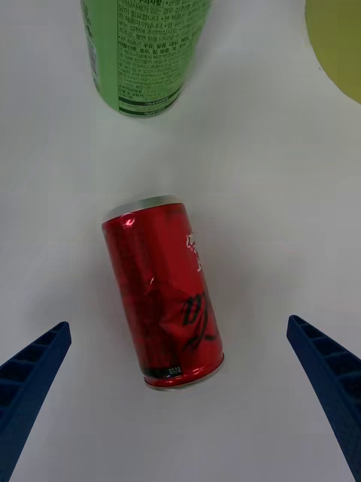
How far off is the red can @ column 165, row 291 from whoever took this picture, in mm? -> 160 millimetres
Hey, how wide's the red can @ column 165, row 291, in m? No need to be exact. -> 0.05 metres
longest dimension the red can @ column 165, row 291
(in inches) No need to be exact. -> 4 inches
